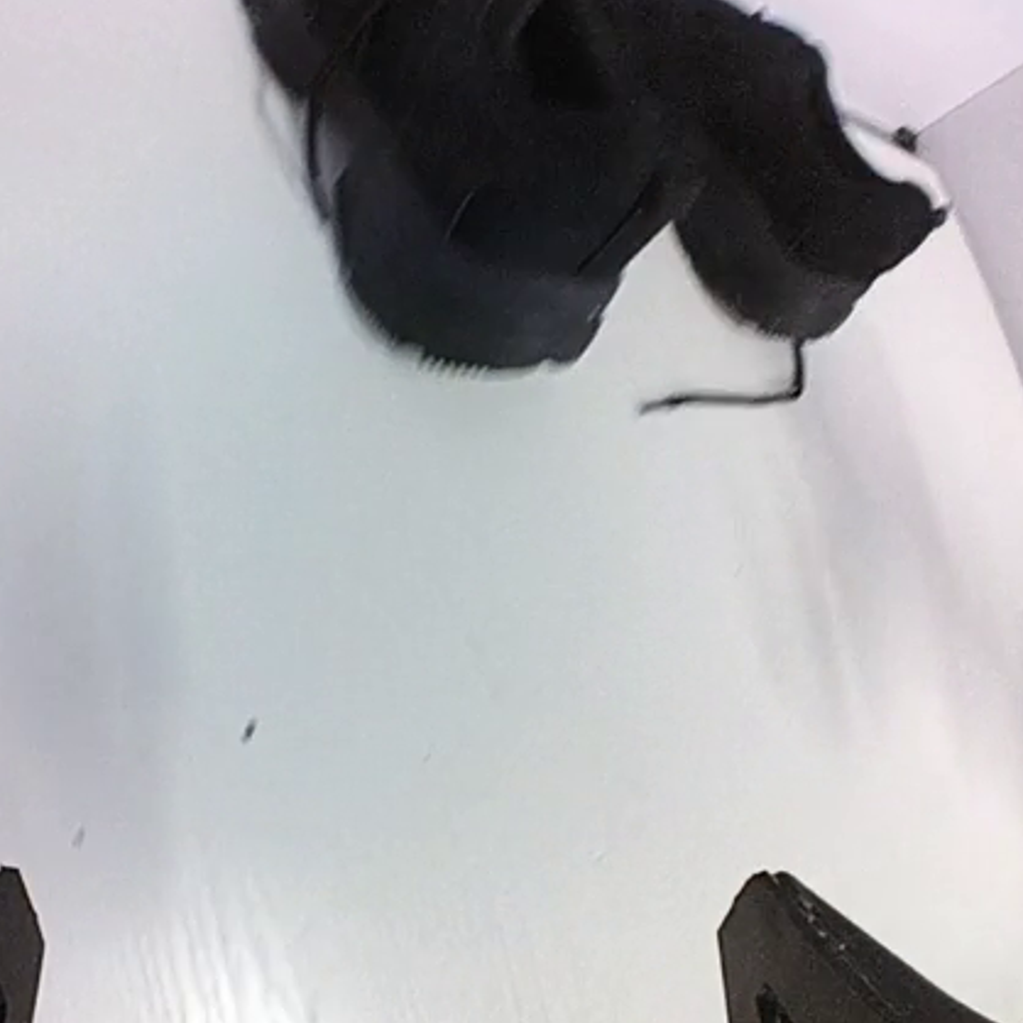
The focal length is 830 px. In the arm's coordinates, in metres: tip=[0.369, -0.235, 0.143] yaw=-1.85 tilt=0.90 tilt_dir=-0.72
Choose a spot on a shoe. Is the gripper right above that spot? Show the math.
Shoe: pixel (512, 165)
Going straight down, the gripper lands at: (152, 846)
Gap right in the image ≈ 0.069 m
Gap up in the image ≈ 0.189 m
Image right, in the arm's axes = (cos(yaw), sin(yaw)) = (cos(-1.85), sin(-1.85)) = (-0.276, -0.961)
Image up, in the arm's axes = (-sin(yaw), cos(yaw)) = (0.961, -0.276)
Move = gap right × image right + gap up × image up = 0.069 × (-0.276, -0.961) + 0.189 × (0.961, -0.276) = (0.163, -0.118) m
Target = tip + move = (0.369, -0.235) + (0.163, -0.118) = (0.532, -0.353) m
Distance to move = √(0.163² + (-0.118)²) = 0.201 m
Lined up (within 0.02 m)? 0.201 ≥ 0.02, so no
